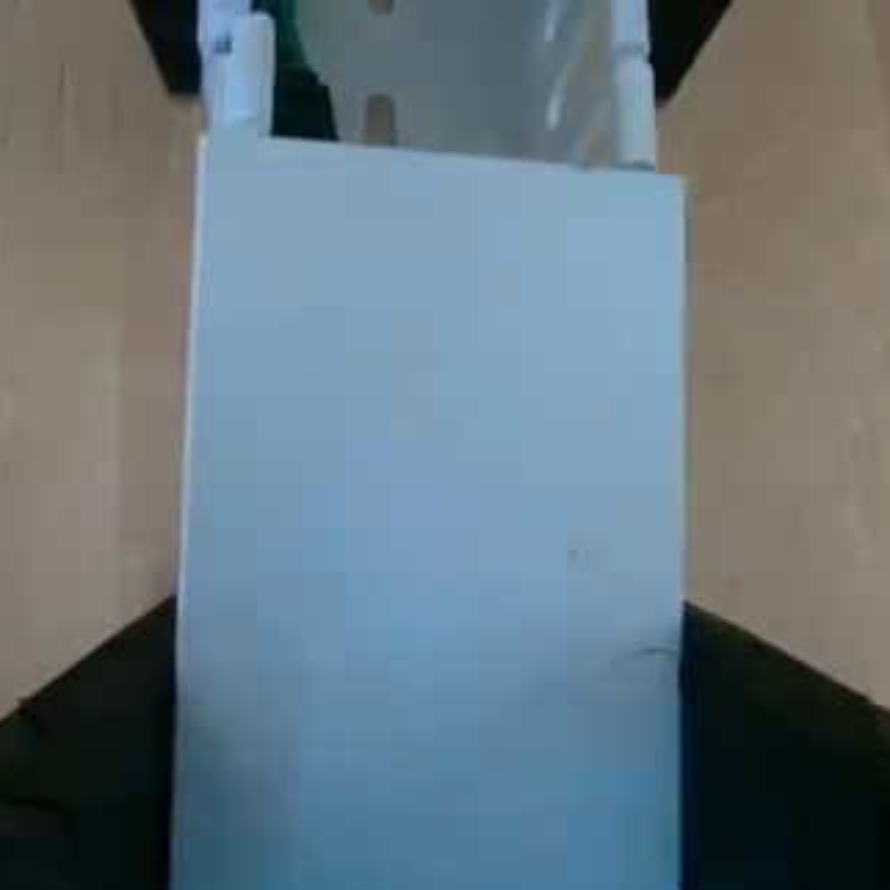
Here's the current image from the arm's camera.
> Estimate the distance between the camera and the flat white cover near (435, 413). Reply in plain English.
That's 88 mm.
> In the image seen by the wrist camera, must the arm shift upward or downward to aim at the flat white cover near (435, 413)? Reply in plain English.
Go up to aim at the flat white cover near (435, 413).
